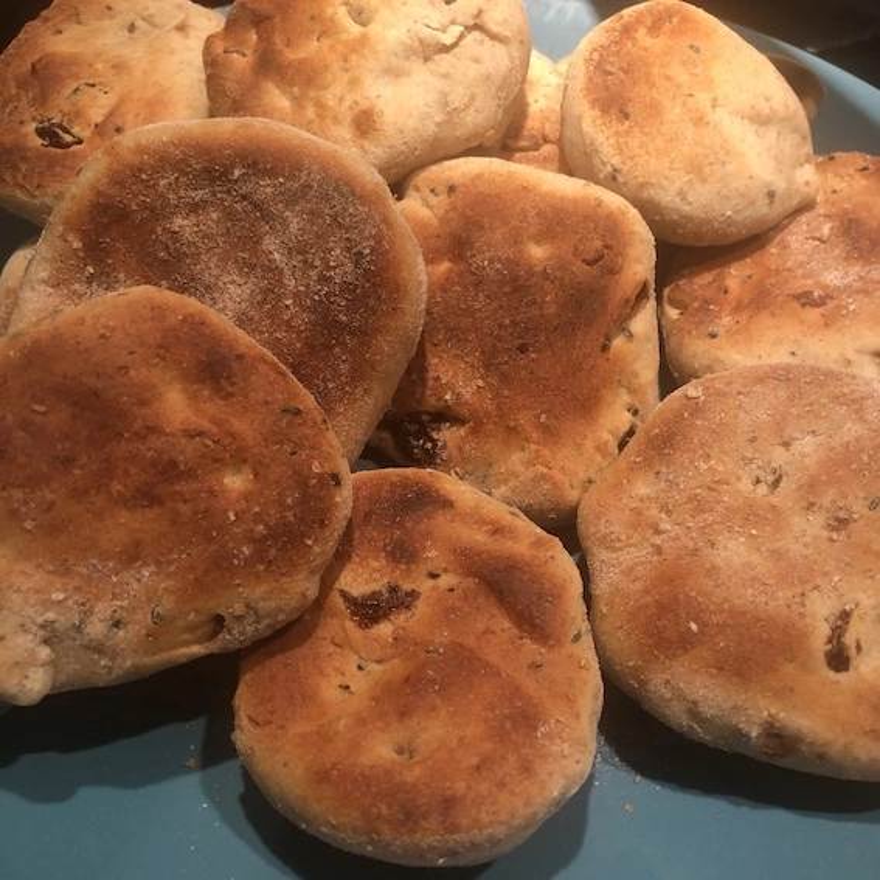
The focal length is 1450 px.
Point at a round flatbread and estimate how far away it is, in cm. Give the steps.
Pixel: (250, 250)
Edges: (73, 185), (421, 318)
Size in pixels = √((421 - 73)² + (318 - 185)²) = 373 px
True size ≈ 6.9 cm
Depth = focal length × true size / size in pixels = 1450 × 6.9 / 373 = 26.8 cm
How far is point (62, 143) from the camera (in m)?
0.30
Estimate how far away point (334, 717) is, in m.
0.25
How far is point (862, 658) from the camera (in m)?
0.26
